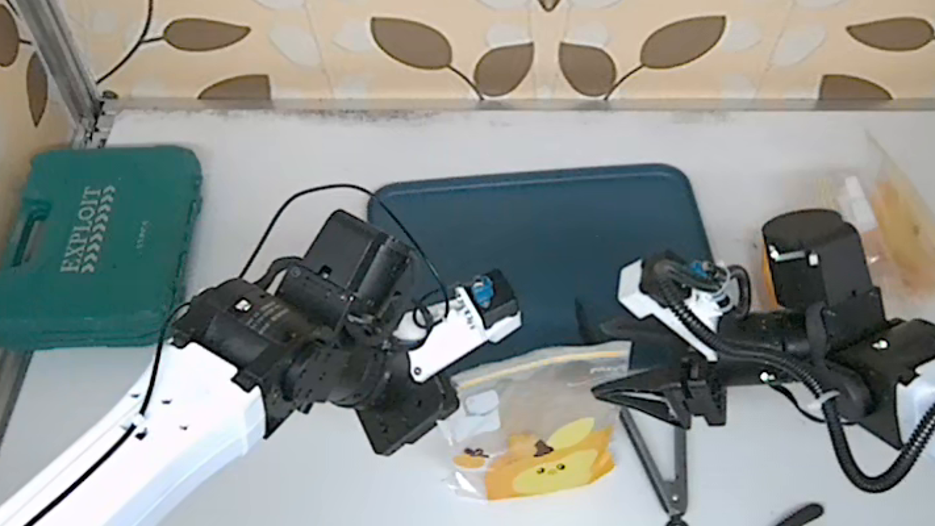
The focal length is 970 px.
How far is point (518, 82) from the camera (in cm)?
124.5
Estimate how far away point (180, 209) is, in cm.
108.5
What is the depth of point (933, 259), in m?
0.916
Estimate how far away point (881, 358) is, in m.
0.638
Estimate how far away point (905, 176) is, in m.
0.929
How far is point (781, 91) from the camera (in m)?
1.252
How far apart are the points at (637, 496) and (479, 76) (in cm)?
56.8
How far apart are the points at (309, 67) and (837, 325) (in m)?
0.769
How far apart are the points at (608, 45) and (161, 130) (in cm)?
57.4
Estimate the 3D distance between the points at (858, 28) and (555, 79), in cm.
37.2
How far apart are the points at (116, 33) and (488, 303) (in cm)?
73.8
